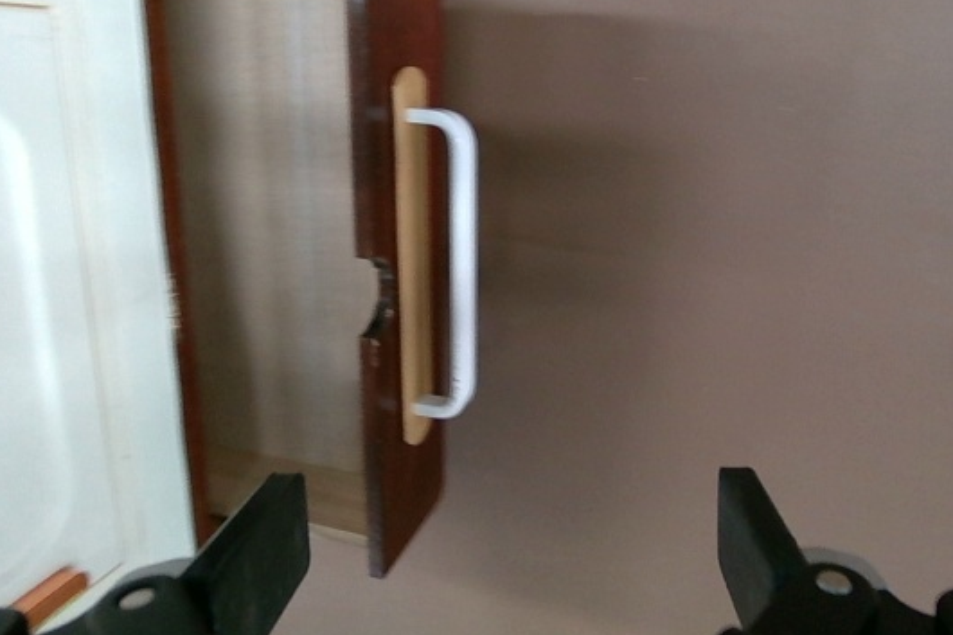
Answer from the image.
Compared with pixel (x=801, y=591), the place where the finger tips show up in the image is higher.
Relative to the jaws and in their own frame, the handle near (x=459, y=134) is 0.04 meters to the left, 0.07 meters up and 0.20 meters forward.
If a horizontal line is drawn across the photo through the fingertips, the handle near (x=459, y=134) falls above it.
